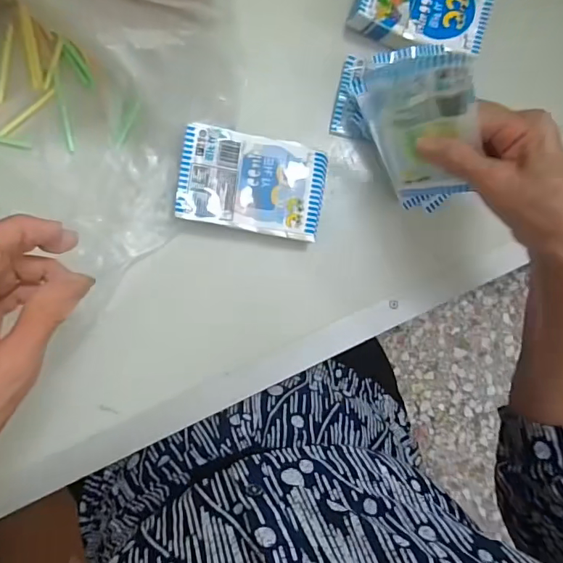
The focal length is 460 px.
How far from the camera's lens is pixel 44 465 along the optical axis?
332 millimetres

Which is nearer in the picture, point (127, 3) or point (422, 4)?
point (127, 3)

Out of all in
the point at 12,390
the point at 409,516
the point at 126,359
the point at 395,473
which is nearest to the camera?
the point at 12,390

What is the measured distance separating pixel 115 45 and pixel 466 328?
98.6cm

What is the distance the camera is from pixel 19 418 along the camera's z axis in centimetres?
32.6

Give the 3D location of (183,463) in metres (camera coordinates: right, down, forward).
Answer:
(-0.082, 0.151, 0.381)

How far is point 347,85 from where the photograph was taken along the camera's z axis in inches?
14.82

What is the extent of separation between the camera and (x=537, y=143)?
0.27 metres

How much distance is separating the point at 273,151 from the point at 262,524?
255 mm

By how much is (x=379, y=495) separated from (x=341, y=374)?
0.20 m

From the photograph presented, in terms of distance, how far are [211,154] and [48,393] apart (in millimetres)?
213

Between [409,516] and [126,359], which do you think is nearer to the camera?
[409,516]

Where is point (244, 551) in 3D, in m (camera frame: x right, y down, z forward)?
(-0.022, 0.160, 0.273)

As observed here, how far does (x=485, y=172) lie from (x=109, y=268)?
27.1 cm

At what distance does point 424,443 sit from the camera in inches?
40.87

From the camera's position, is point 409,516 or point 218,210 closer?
point 409,516

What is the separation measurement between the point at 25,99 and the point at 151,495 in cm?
32.8

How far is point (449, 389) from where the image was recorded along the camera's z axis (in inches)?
41.77

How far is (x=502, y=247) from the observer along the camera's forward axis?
0.38 metres

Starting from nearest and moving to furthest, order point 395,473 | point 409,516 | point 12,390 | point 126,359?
1. point 12,390
2. point 409,516
3. point 395,473
4. point 126,359

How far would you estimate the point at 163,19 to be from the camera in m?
0.30

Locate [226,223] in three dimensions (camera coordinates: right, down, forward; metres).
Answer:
(-0.041, -0.044, 0.348)

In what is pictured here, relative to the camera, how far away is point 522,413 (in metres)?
0.36
